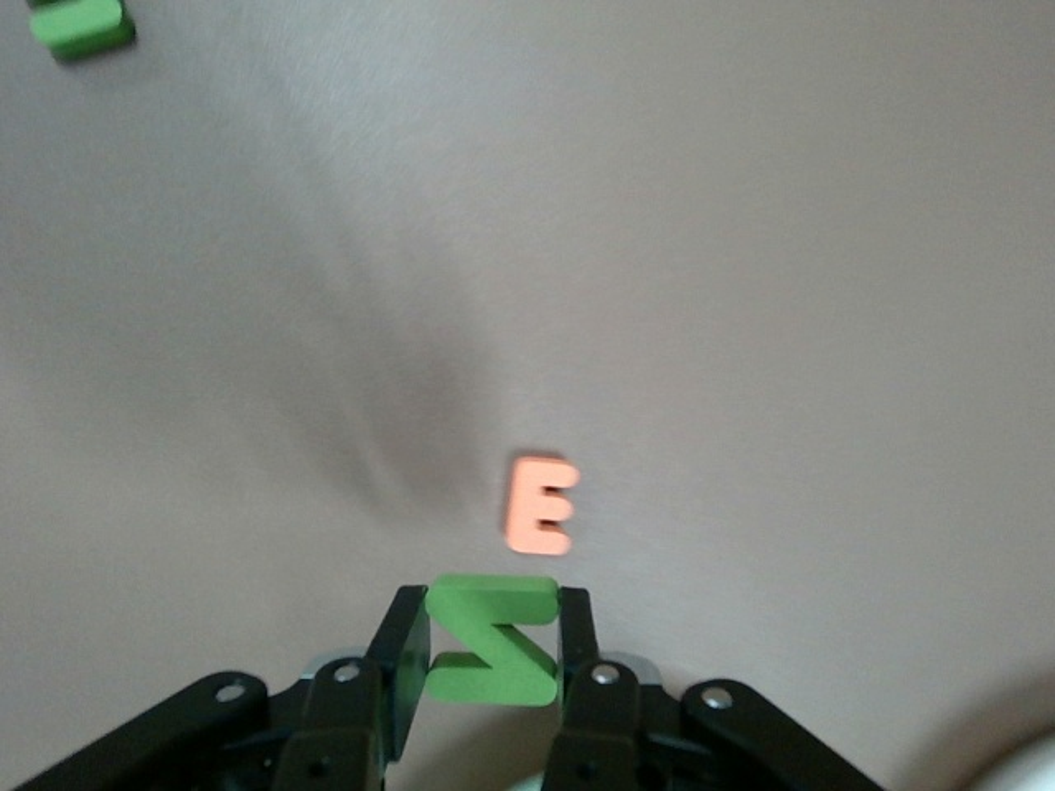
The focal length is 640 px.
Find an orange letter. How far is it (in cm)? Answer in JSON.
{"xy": [533, 531], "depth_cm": 21.4}
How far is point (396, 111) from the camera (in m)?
0.197
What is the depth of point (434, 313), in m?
0.207
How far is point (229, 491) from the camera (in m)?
0.203
